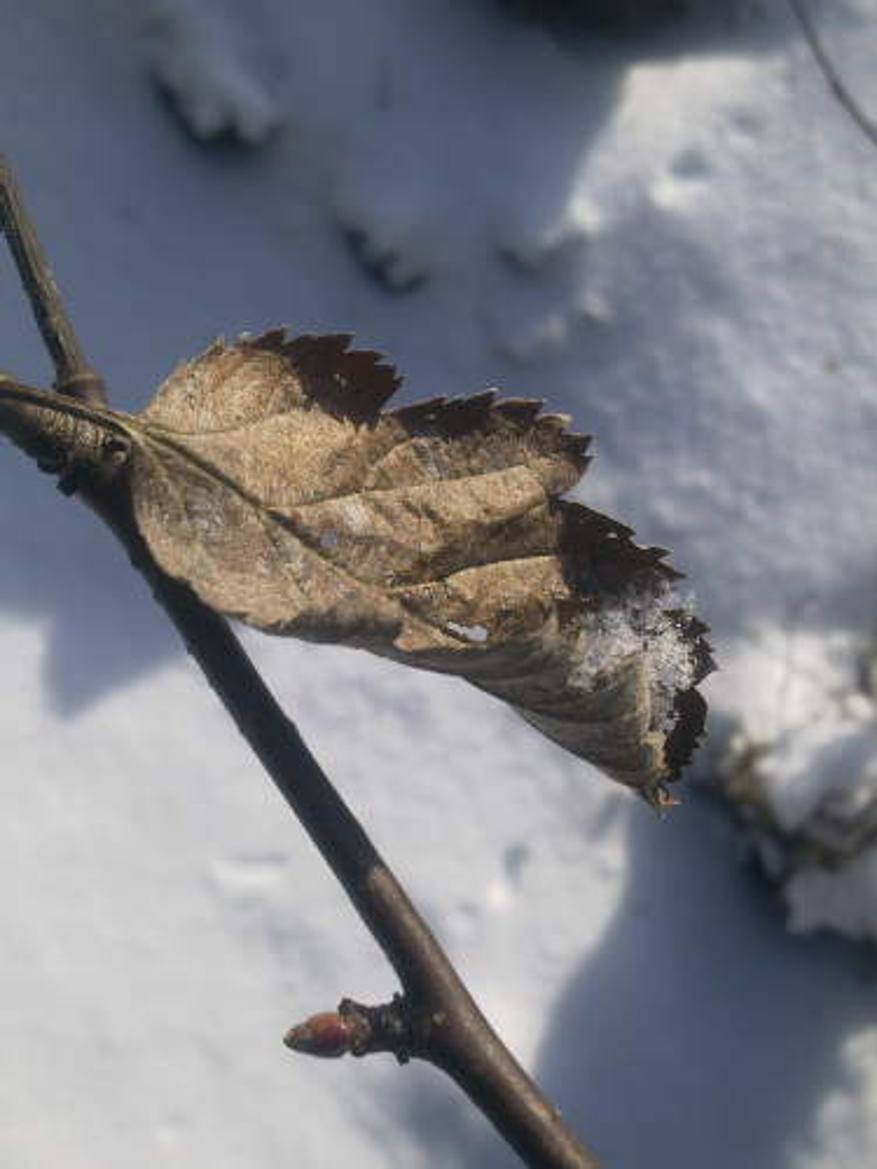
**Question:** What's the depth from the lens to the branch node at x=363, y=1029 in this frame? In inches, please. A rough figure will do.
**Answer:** The branch node at x=363, y=1029 sits about 3 inches away.

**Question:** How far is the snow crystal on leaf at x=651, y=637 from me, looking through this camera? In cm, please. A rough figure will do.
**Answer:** About 10 centimetres.

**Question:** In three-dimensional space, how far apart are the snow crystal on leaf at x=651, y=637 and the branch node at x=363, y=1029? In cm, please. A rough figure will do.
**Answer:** Roughly 4 centimetres.

